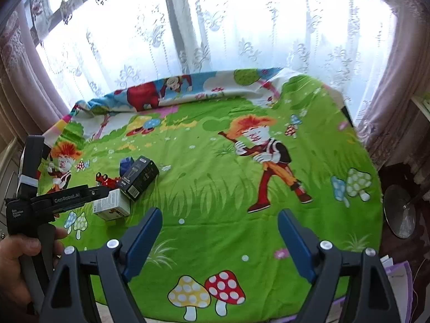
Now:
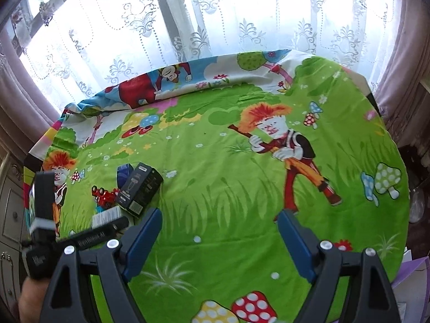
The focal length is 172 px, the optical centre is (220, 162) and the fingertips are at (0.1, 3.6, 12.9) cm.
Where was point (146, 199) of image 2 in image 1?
[143, 186]
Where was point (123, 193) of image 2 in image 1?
[124, 179]
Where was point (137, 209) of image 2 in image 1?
[134, 193]
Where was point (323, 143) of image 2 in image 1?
[300, 150]
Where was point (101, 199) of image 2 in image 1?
[103, 184]
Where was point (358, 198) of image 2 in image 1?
[328, 199]
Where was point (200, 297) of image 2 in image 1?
[178, 272]
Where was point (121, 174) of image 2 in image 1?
[123, 165]
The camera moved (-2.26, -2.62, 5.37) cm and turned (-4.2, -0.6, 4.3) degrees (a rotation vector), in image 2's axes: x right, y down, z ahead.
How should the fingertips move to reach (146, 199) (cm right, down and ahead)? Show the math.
Same point in image 1: (143, 186)
Lens distortion: small
With the camera's turn undone = (143, 186) rotated by (4.2, 0.6, -4.3) degrees = (147, 179)
Shift in y = 179 - 199 = -20 px
Pixels from centre = 179 - 162 = 17 px
Depth = (focal length · move down - pixels from centre · move ahead) / shift = (172 · (-2.62) - 17 · 5.37) / (-20) = (-450.64 - 91.29) / (-20) = -541.93 / (-20) = 27.1 cm
Right of the camera ≈ -12.6 cm
Down from the camera ≈ 6.2 cm
Offset = (right, down, depth) - fingertips = (-12.6, 6.2, 27.1) - (0.1, 3.6, 12.9) = (-12.7, 2.6, 14.2) cm
Between the fingers? no
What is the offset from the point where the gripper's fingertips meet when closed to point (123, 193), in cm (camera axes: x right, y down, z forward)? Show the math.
Same point in image 1: (124, 179)
Lens distortion: large, but it mostly cancels out here
With the camera's turn undone = (124, 179) rotated by (4.2, 0.6, -4.3) degrees = (128, 173)
Shift in y = 173 - 193 = -20 px
Pixels from centre = 173 - 162 = 11 px
Depth = (focal length · move down - pixels from centre · move ahead) / shift = (172 · (-2.62) - 11 · 5.37) / (-20) = (-450.64 - 59.07) / (-20) = -509.71 / (-20) = 25.5 cm
Right of the camera ≈ -16.4 cm
Down from the camera ≈ 5.2 cm
Offset = (right, down, depth) - fingertips = (-16.4, 5.2, 25.5) - (0.1, 3.6, 12.9) = (-16.5, 1.6, 12.6) cm
Between the fingers? no
